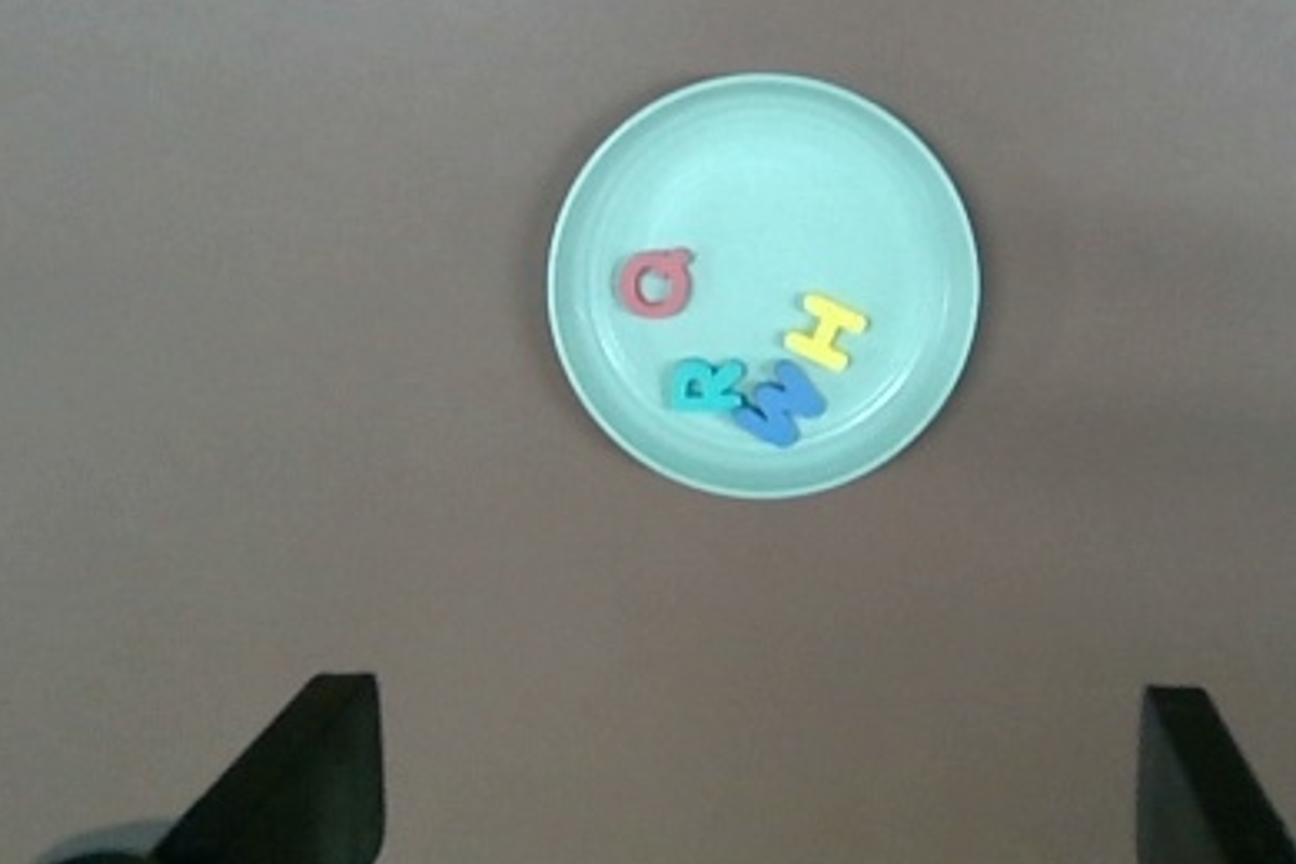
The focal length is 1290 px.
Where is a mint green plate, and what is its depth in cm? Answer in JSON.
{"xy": [792, 184], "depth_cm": 61.2}
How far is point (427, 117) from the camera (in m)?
0.60
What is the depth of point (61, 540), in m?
0.62
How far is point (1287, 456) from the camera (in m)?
0.66
